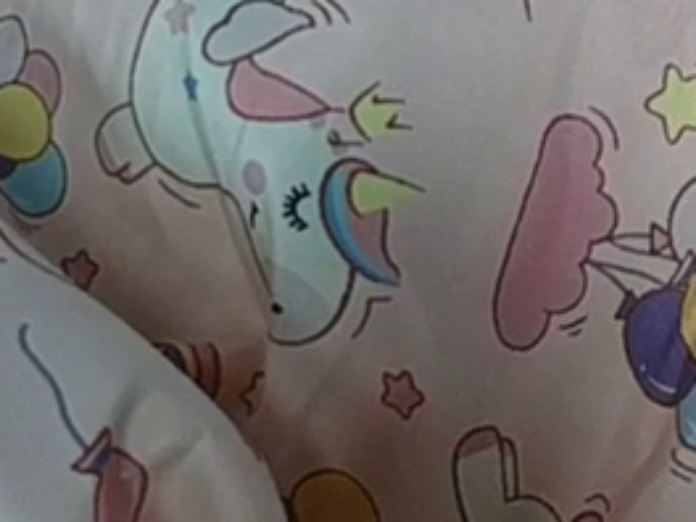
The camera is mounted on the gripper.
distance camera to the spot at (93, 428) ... 3.3 in
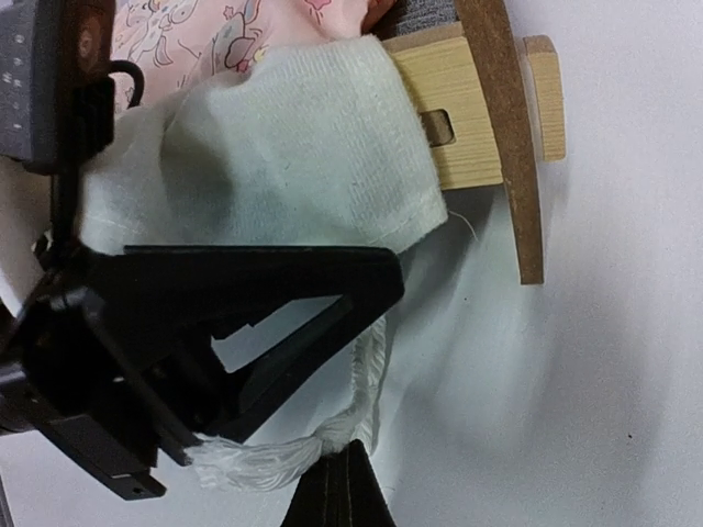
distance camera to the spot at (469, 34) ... 2.4 in
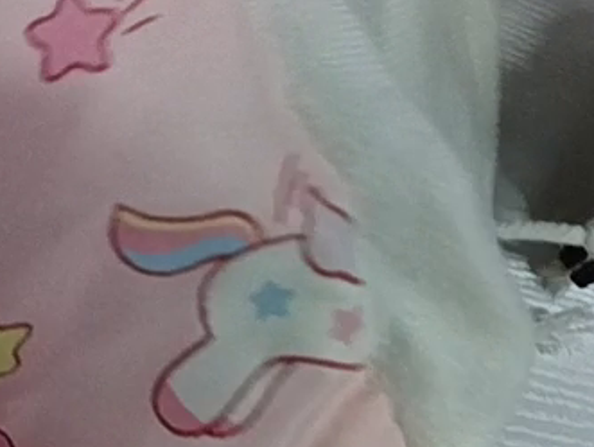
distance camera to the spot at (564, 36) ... 7.7 in
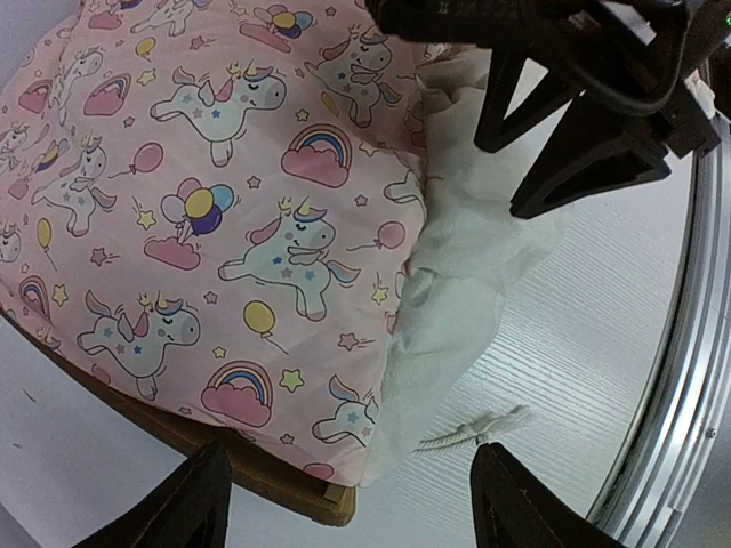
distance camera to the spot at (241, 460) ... 7.2 in
